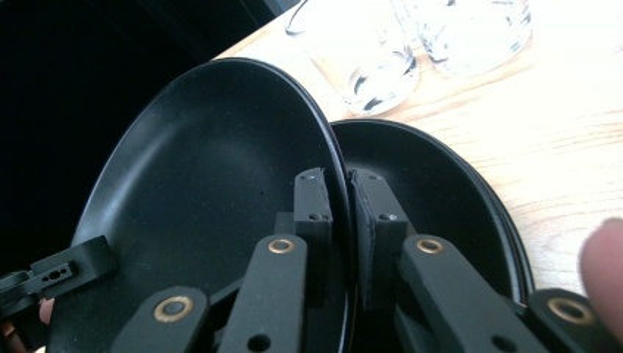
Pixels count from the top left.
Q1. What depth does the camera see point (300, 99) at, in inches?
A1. Approximately 5.4 inches

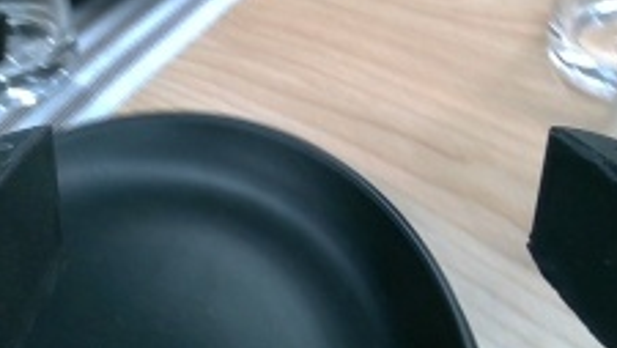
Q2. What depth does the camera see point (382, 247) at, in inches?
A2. Approximately 7.5 inches

